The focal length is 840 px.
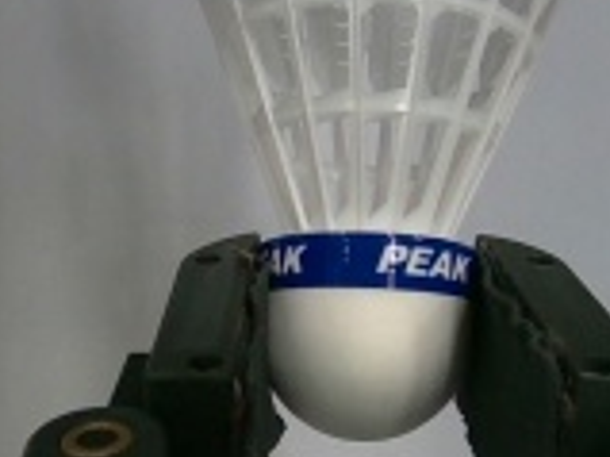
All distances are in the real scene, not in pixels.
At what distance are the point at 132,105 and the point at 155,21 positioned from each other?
2.5 cm

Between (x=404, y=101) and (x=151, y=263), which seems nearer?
(x=404, y=101)

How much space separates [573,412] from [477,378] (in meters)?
0.021

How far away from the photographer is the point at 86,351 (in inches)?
7.78

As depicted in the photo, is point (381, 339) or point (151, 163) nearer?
point (381, 339)

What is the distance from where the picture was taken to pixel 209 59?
22.1 cm

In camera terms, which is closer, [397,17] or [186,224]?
[397,17]

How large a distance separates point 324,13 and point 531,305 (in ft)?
0.113

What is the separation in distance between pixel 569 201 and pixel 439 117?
0.144 metres

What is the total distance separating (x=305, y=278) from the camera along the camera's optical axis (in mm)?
80

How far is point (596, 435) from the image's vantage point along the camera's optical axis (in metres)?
0.071

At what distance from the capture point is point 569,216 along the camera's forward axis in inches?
8.39

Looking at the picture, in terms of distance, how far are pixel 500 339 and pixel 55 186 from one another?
15.1 centimetres

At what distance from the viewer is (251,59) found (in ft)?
0.276

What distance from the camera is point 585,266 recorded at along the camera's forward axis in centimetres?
20.9

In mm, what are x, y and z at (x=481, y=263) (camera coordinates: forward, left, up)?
(91, -19, -4)

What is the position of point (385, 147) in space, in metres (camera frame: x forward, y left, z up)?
(0.080, -0.008, 0.008)

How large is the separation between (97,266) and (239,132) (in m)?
0.049

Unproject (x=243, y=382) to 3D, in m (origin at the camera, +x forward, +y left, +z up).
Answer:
(0.075, 0.006, -0.014)

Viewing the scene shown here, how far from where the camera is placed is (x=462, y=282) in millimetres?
85

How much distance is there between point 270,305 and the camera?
8.5 cm
